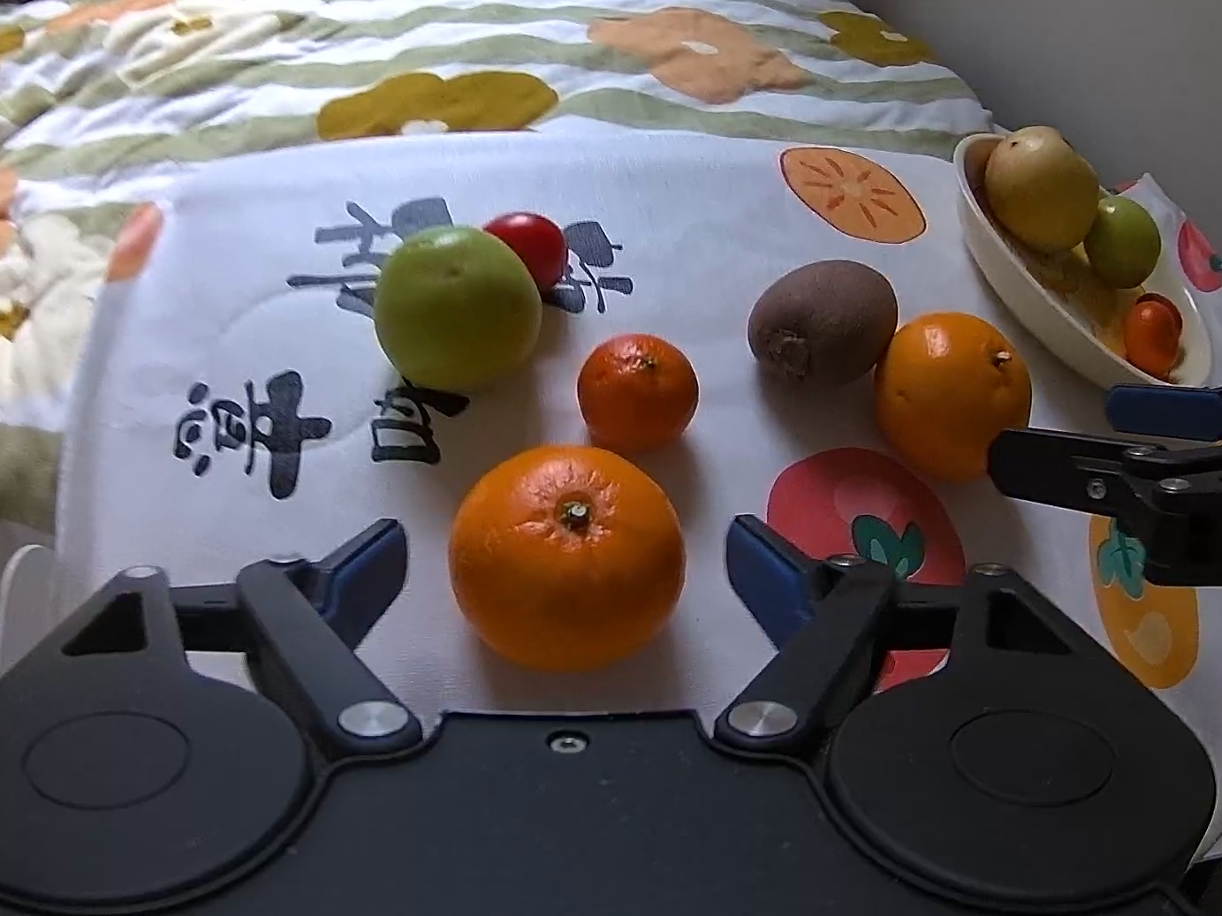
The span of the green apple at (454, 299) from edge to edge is 50mm.
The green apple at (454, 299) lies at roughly 185mm from the camera.
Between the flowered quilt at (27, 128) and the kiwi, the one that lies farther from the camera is the flowered quilt.
